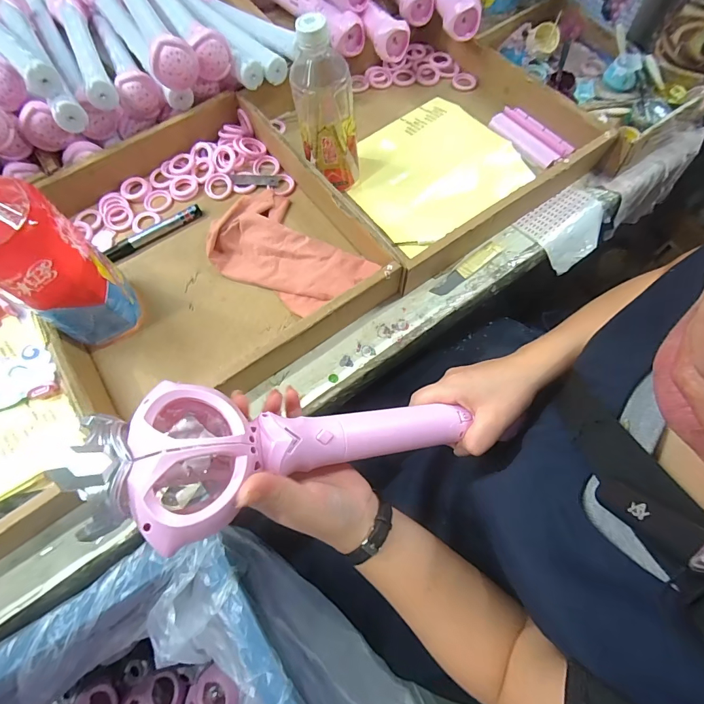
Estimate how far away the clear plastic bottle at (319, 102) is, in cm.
44.2
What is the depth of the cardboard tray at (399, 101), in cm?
52.8
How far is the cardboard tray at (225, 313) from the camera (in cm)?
45.9
